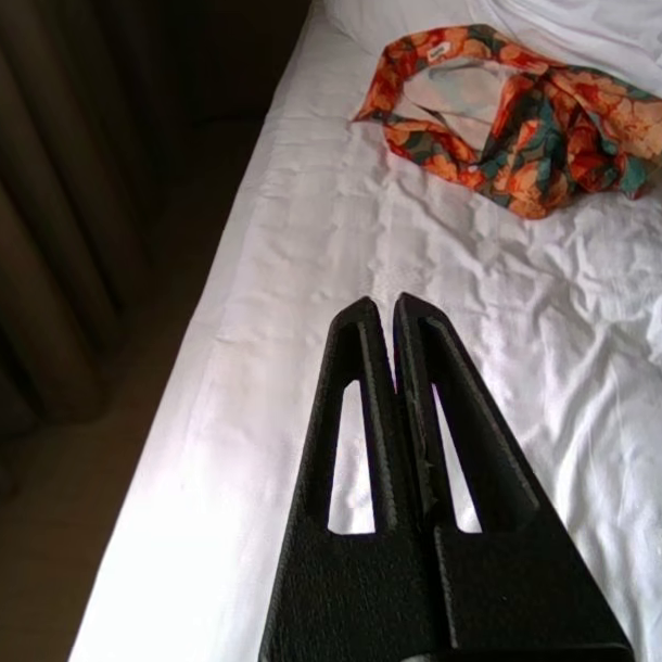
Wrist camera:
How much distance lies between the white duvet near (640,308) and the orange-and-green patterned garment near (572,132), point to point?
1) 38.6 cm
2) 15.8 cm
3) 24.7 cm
3) 24.7 cm
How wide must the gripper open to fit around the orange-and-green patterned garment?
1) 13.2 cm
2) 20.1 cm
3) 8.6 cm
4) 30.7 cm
2) 20.1 cm
